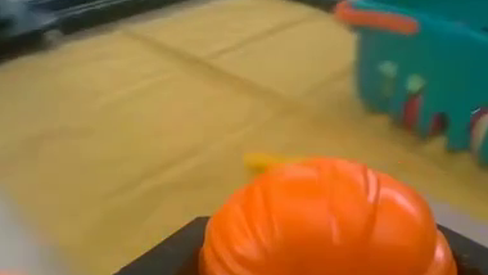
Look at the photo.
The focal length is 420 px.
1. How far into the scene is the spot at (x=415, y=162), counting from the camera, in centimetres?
31.5 centimeters
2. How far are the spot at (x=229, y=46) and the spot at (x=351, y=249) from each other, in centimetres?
41.6 centimeters
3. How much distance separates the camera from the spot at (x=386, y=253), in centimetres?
7.2 centimeters
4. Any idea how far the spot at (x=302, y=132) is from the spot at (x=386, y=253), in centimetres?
27.2 centimeters
